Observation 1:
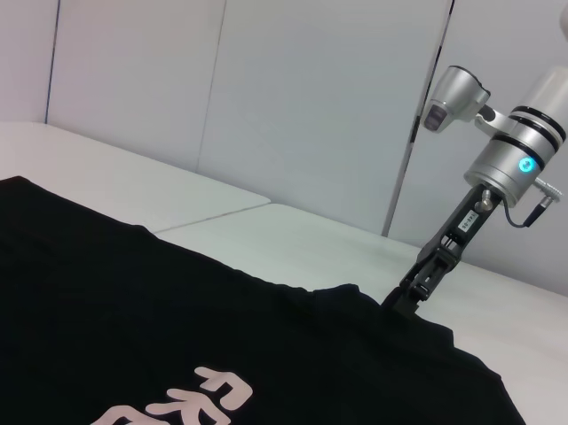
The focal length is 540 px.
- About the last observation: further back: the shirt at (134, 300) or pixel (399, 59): Pixel (399, 59).
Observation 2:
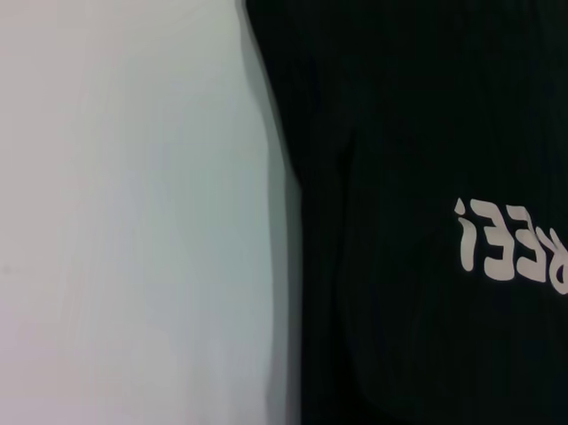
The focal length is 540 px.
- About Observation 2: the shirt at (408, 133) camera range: 31.4 centimeters.
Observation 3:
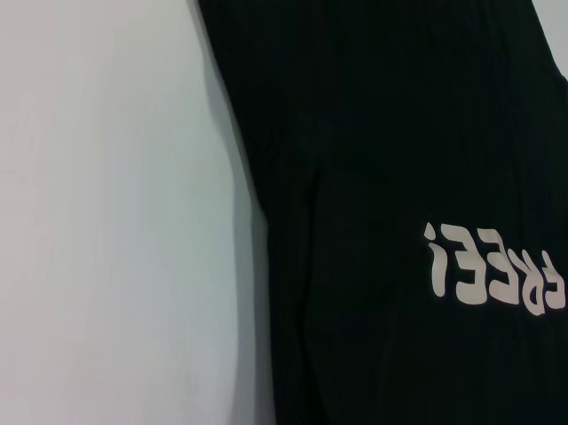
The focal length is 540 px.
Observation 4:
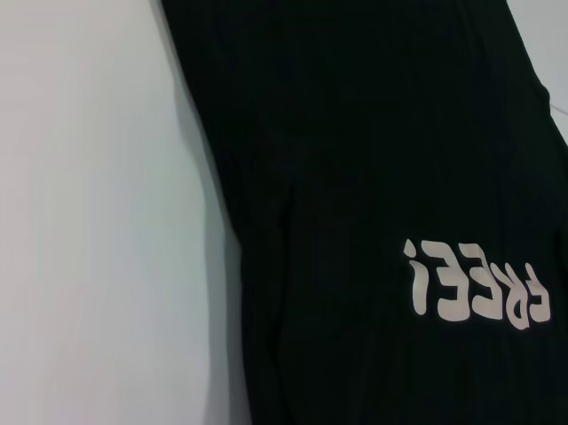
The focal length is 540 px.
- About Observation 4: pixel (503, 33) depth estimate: 59.0 centimeters.
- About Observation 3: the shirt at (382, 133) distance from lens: 33.2 centimeters.
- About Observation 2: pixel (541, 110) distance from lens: 45.1 centimeters.
